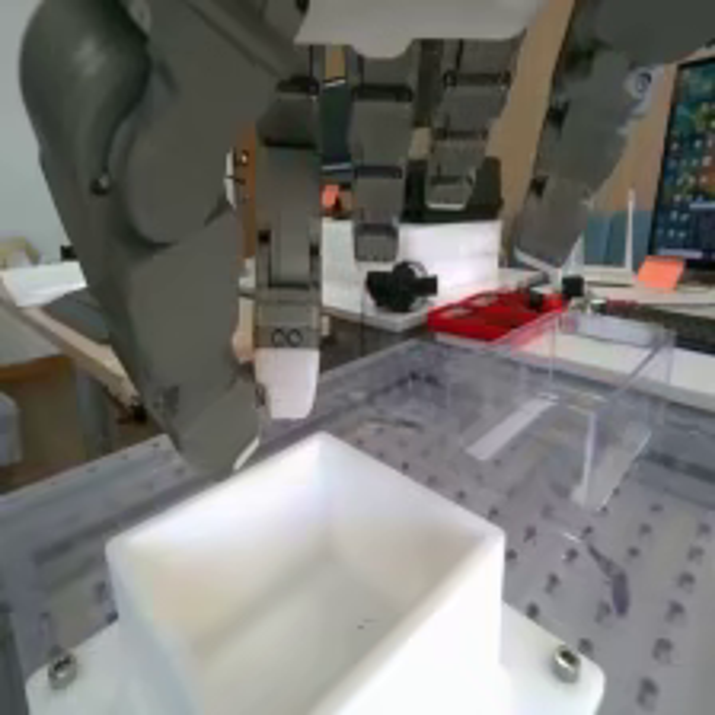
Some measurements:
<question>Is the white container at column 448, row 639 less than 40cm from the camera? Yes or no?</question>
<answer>Yes</answer>
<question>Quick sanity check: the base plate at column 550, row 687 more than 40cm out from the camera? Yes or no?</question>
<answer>No</answer>
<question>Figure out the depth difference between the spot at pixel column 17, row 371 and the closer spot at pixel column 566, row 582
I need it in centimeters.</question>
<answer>Roughly 279.3cm farther from the camera.</answer>
